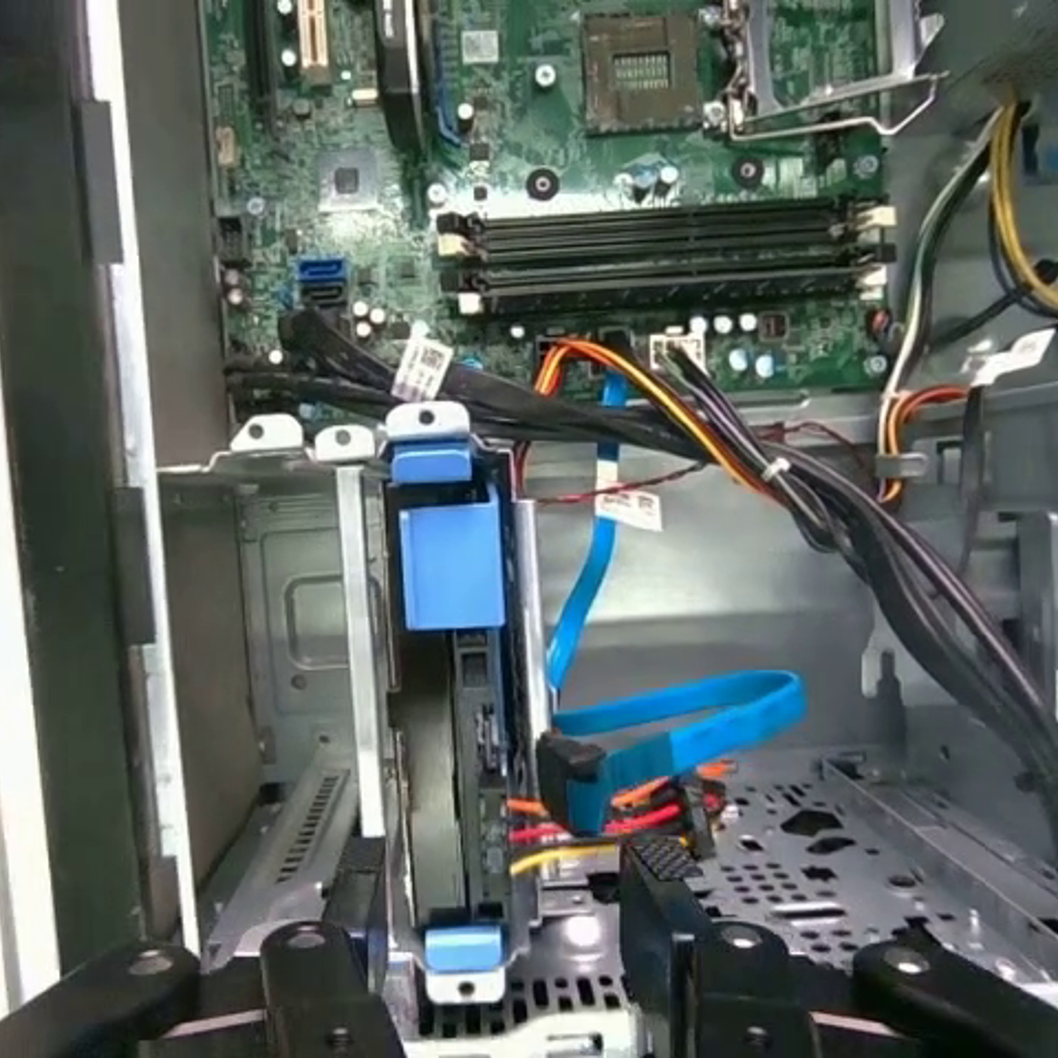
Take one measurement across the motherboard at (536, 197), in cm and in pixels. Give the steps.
True size ≈ 24.2 cm
Edge pixels: (217, 197), (882, 197)
Size in the image = 882 − 217 = 665 px
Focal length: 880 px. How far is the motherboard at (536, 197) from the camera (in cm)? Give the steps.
Depth = focal length × true size / size in the image = 880 × 24.2 / 665 = 32.0 cm
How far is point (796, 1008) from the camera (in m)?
0.097
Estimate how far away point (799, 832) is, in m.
0.291
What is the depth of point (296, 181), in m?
0.320
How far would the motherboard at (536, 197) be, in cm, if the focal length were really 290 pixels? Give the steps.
Depth = focal length × true size / size in the image = 290 × 24.2 / 665 = 10.6 cm
